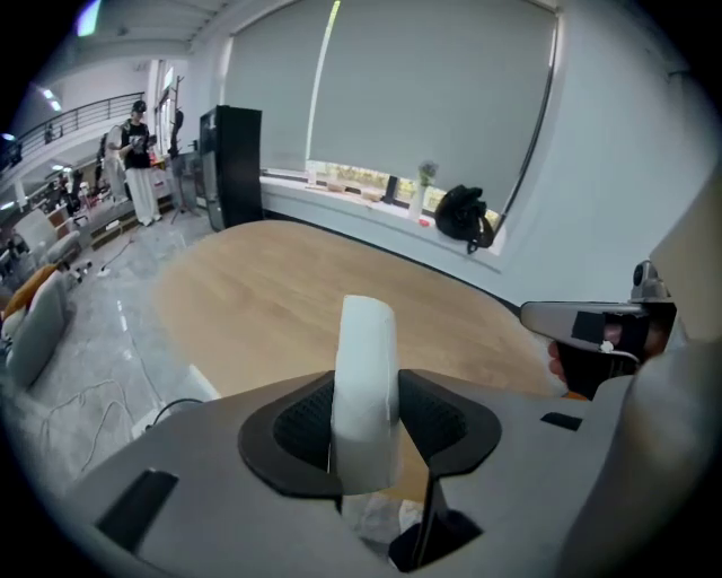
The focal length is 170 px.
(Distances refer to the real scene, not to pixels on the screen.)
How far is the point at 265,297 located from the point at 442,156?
1.356 metres

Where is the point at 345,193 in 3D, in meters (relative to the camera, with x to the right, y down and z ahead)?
(-0.185, -0.818, 1.372)

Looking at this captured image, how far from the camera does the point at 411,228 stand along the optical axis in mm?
1158

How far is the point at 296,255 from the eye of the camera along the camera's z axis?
414 millimetres

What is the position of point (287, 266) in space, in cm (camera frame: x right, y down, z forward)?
(-18.4, -4.7, 37.1)

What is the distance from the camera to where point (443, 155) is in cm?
95.5

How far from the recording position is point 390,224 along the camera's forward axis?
1.202 meters

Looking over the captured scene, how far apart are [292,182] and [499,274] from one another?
2.013 meters

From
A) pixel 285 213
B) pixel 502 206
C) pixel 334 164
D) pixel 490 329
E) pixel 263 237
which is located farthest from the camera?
pixel 285 213

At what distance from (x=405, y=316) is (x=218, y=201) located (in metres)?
1.615

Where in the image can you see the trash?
[367, 384]

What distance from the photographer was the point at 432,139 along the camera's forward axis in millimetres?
919

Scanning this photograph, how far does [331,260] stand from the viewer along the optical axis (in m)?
0.425

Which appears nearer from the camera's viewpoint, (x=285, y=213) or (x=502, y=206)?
(x=502, y=206)

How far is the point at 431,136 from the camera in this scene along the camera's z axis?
2.983ft

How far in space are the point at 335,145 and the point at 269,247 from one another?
1.323 metres

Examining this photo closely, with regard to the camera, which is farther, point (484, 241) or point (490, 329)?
point (484, 241)

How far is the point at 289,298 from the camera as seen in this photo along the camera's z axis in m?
0.302
